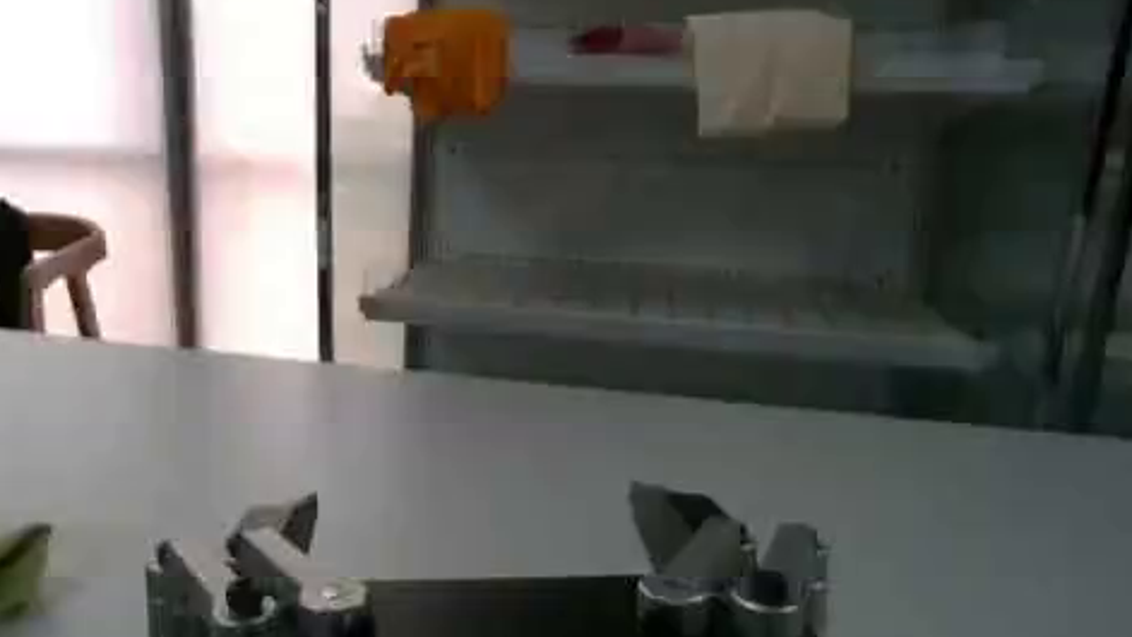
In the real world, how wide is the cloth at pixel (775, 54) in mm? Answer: I'd put it at 193 mm.
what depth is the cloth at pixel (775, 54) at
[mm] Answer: Around 1039 mm.
